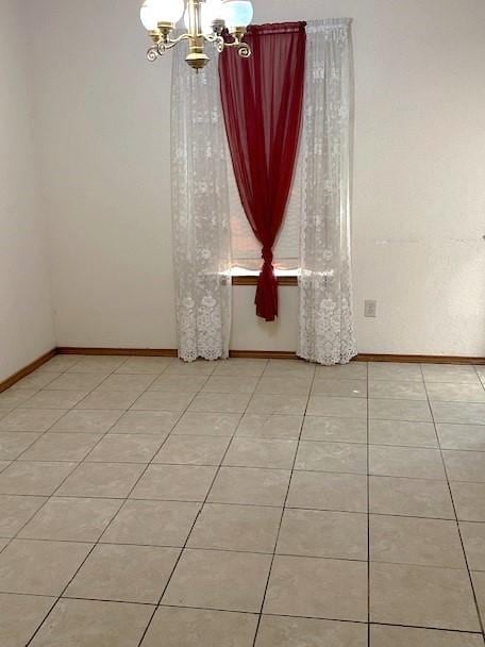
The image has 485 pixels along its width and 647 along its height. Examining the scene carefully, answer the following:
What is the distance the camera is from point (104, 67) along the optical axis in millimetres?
4309

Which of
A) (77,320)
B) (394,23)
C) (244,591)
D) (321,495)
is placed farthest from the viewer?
(77,320)

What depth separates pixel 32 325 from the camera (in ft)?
14.9

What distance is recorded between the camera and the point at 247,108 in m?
4.16

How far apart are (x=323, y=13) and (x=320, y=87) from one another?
44cm

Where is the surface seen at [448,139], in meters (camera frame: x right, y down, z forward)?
(1.27, -1.13, 4.09)

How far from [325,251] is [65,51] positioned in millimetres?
2136

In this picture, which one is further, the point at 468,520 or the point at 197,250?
the point at 197,250

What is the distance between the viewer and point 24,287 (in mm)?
4426

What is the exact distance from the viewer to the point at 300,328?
175 inches

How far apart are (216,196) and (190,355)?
1.10 meters

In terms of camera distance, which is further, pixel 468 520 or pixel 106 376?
pixel 106 376

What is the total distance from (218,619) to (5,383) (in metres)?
2.60

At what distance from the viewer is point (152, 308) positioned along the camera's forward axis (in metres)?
4.68

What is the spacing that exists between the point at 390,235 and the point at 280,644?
2.92 m

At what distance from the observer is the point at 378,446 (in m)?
3.21

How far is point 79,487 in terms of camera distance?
288cm

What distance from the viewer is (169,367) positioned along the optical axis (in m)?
4.50

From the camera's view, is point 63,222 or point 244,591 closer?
point 244,591

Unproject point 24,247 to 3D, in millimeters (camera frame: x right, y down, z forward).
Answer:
(-1443, -505, 4414)

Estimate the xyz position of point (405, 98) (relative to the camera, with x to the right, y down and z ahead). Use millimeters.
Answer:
(999, -1376, 4070)

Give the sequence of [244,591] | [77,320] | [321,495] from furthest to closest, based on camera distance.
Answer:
[77,320] → [321,495] → [244,591]

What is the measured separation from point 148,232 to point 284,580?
2.86 m
